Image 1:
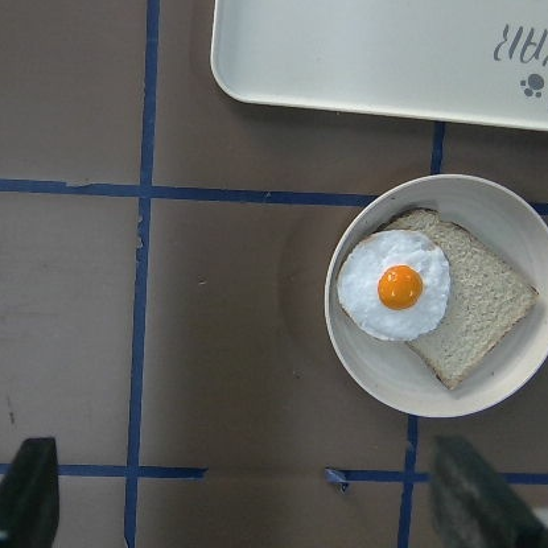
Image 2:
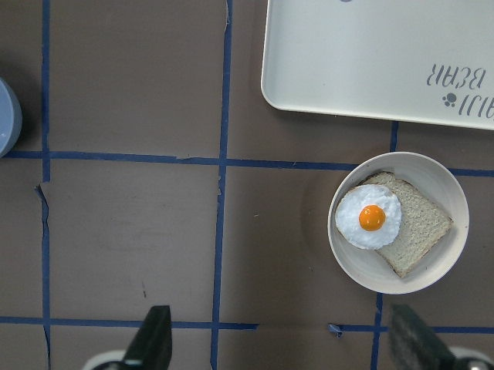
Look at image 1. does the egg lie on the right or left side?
right
